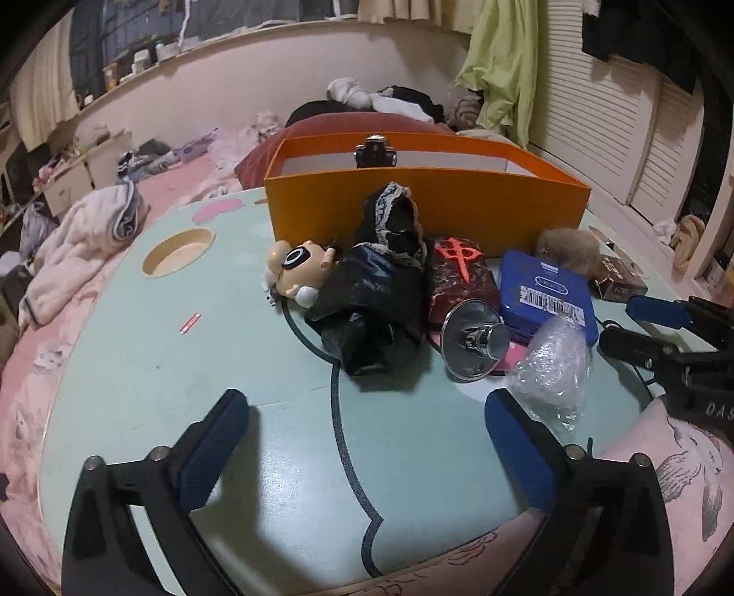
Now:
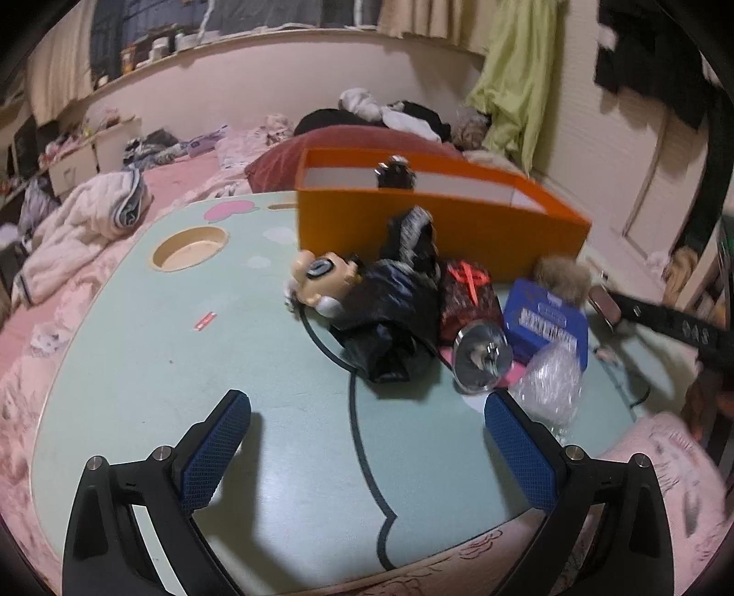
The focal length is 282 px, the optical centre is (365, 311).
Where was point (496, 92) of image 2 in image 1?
[485, 69]
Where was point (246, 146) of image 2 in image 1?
[238, 146]
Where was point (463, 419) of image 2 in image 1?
[457, 409]
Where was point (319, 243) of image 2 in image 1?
[296, 232]
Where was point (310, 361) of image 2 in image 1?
[292, 355]
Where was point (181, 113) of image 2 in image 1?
[171, 121]
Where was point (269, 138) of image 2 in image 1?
[260, 135]
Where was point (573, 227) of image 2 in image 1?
[571, 191]
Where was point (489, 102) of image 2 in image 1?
[479, 79]
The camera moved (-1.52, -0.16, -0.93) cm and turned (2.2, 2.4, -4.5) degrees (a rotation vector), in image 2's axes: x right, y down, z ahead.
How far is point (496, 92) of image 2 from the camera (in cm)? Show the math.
In image 1: (485, 69)
Lens distortion: too large to triangulate
Depth ≈ 75.0 cm
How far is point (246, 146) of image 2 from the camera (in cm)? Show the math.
In image 1: (238, 146)
Lens distortion: too large to triangulate
Depth ≈ 88.3 cm
